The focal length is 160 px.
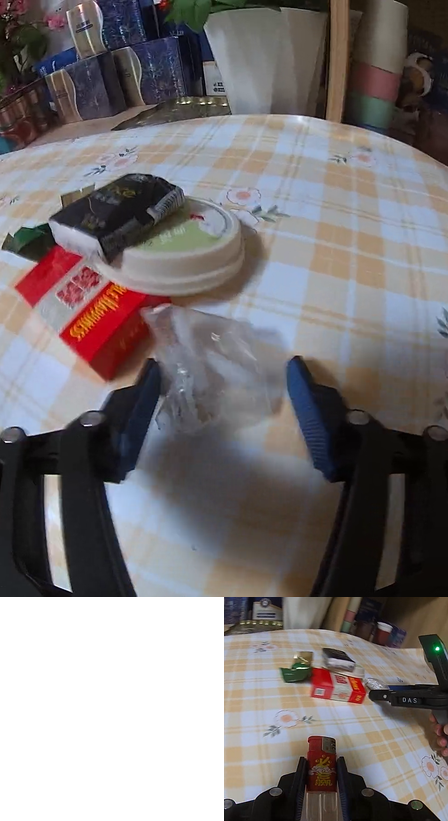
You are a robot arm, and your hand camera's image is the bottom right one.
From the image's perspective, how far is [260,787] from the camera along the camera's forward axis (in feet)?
0.438

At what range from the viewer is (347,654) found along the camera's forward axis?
1.423 ft

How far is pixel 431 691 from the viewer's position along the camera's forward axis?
0.631 feet

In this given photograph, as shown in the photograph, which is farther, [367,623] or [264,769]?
[367,623]

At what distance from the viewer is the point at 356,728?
0.760ft

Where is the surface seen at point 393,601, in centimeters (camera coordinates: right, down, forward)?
(33.7, -60.6, 74.6)

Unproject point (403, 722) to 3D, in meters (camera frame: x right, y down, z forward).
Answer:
(0.124, 0.023, 0.280)

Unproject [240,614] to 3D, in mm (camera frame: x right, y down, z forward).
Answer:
(-372, -396, 504)

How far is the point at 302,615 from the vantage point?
0.455 meters

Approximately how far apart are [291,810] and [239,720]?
0.522 ft

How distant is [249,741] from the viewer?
0.166 metres

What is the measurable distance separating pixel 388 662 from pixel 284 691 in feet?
1.173

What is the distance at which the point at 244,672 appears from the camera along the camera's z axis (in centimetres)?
25.4

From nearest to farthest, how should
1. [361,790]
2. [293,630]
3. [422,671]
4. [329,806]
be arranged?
[361,790] < [329,806] < [293,630] < [422,671]

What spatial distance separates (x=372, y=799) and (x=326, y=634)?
0.513 meters

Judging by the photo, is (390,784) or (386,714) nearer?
(390,784)

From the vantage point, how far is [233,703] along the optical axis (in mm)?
198

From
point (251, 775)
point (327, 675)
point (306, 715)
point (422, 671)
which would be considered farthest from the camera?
point (422, 671)

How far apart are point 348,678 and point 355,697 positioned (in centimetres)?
4.0

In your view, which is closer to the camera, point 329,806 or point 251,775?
point 329,806

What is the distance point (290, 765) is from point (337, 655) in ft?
0.623

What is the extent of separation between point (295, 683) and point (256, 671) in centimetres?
7.8

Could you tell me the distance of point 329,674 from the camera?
0.271 meters
